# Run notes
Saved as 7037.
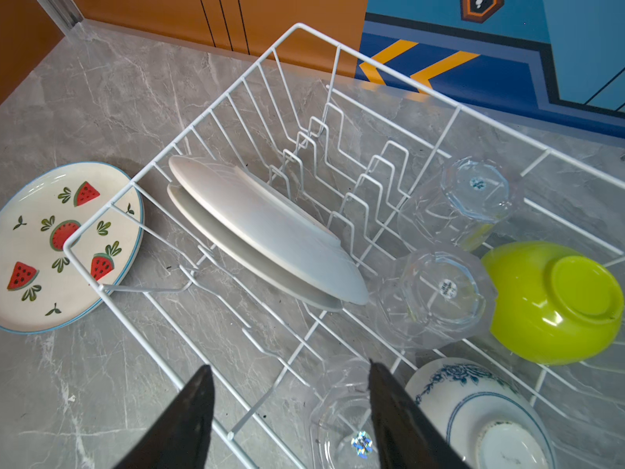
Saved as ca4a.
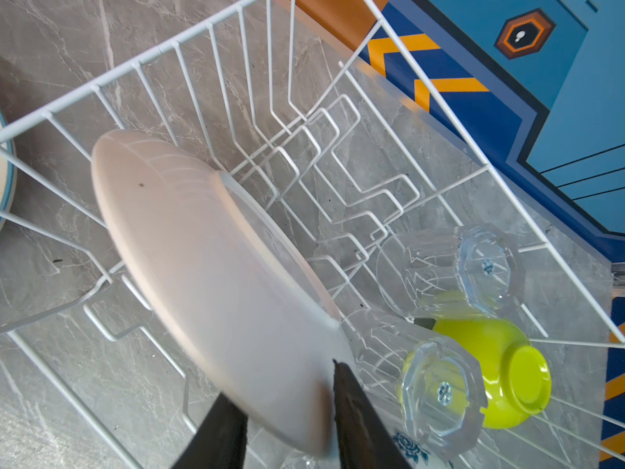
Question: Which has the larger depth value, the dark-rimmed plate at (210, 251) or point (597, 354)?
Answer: Point (597, 354) is farther.

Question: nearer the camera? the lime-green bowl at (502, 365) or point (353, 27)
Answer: The lime-green bowl at (502, 365) sits closer.

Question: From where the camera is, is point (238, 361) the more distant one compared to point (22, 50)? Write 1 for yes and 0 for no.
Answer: 0

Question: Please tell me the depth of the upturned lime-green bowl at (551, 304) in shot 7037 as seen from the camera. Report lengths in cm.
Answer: Approximately 23.4 centimeters.

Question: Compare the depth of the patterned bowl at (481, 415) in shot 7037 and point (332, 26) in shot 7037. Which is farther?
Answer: Point (332, 26) in shot 7037 is deeper.

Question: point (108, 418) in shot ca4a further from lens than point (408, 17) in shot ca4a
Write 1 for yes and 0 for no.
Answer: 0

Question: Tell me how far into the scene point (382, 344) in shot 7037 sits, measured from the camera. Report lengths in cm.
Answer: The camera is 29.5 centimeters from point (382, 344) in shot 7037.

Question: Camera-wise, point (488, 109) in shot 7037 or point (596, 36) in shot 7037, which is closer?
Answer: It looks like point (596, 36) in shot 7037 is nearer.

